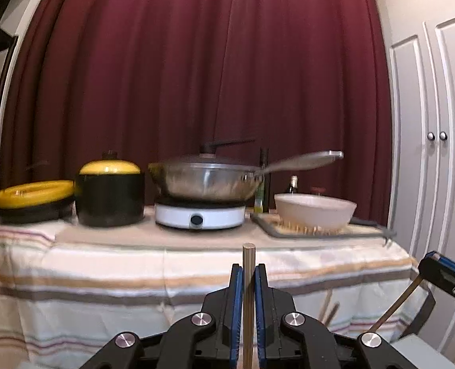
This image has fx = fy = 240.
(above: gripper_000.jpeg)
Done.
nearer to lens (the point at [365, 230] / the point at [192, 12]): point at [365, 230]
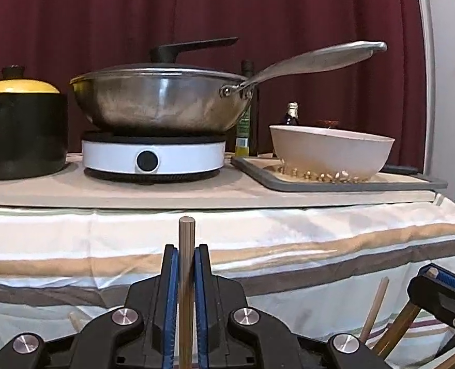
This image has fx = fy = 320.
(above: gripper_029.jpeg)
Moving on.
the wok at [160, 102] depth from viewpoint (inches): 16.6
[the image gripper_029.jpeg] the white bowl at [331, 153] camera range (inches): 18.6
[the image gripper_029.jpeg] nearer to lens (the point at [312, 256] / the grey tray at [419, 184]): point at [312, 256]
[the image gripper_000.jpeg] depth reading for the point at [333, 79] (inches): 39.3
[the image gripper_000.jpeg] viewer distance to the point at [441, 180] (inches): 28.0
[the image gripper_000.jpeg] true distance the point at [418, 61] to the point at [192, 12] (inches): 41.9
